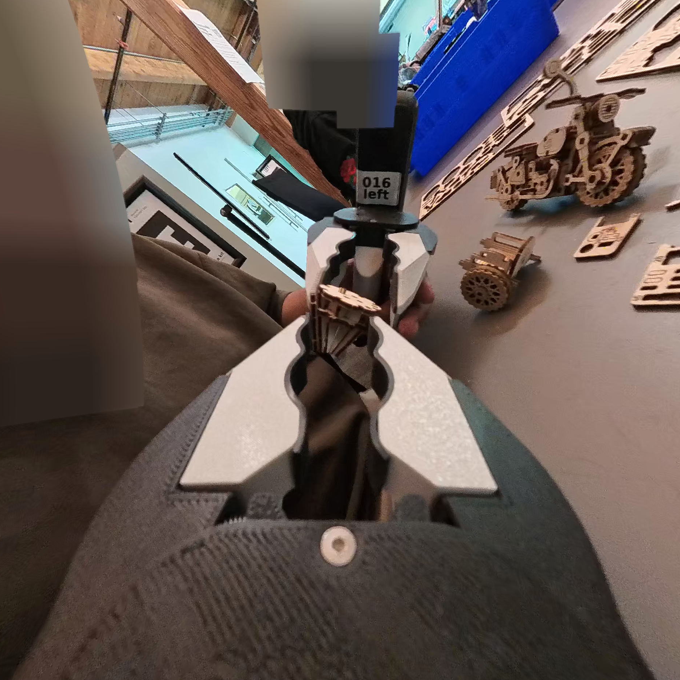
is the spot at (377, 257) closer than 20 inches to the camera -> Yes.
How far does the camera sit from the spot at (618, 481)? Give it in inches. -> 4.3
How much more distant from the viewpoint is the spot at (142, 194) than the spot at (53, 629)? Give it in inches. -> 27.3
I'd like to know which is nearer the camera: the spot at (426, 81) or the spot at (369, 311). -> spot at (369, 311)
